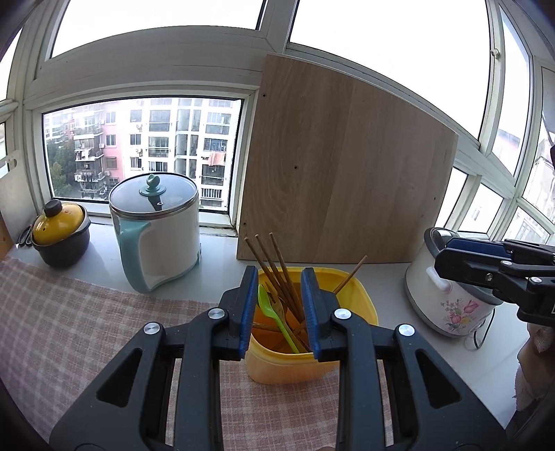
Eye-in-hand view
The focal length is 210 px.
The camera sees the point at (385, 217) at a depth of 47 cm.
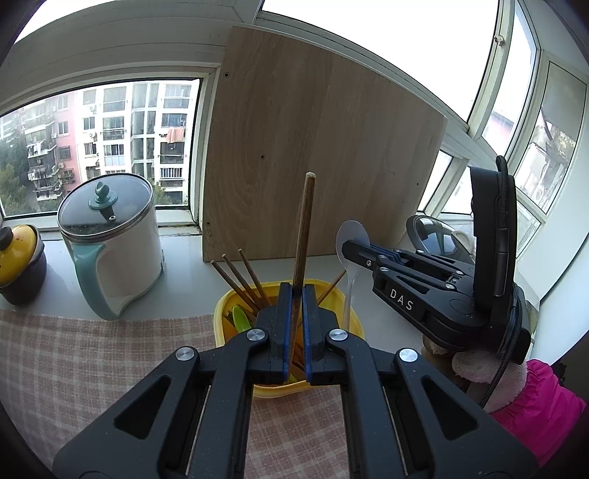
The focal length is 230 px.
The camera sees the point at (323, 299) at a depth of 27 cm.
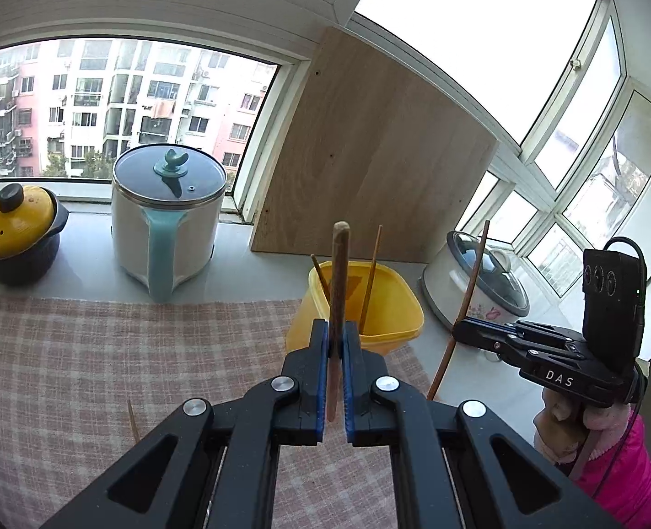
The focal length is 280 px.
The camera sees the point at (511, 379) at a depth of 57 cm.
